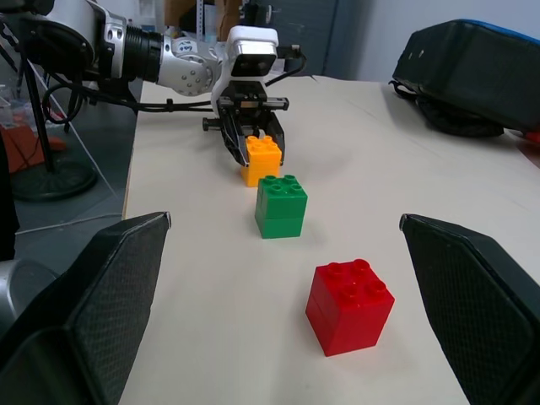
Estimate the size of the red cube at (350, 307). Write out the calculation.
Real size ≈ 4.8 cm
Opposite edges: (340, 262), (360, 348)
Size in the image = √((360 - 340)² + (348 - 262)²) = 88 px
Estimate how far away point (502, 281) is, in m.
0.06
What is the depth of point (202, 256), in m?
0.23
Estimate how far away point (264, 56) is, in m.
0.31
